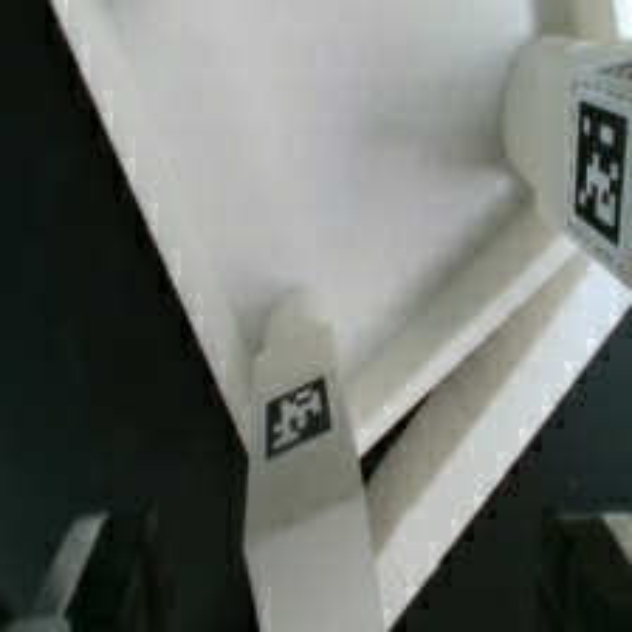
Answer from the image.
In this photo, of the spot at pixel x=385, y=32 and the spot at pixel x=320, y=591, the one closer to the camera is the spot at pixel x=320, y=591.
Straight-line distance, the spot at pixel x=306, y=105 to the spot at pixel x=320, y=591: 0.105 metres.
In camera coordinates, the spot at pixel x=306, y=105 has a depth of 0.174 metres.
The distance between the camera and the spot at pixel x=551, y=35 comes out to 0.174 metres.
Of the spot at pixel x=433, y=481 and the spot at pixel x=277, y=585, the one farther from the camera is the spot at pixel x=433, y=481.
